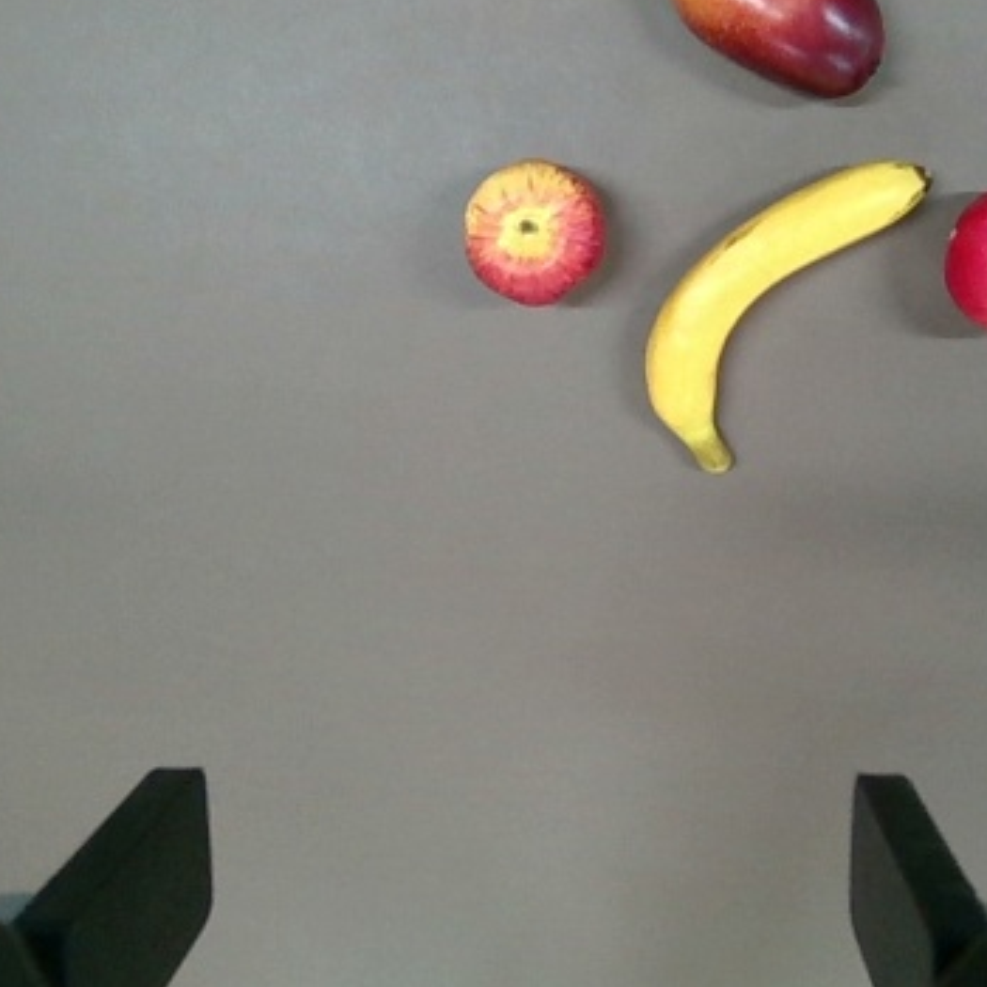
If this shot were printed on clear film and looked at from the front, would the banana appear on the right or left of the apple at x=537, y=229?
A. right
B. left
A. right
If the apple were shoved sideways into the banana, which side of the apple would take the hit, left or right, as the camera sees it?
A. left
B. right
B. right
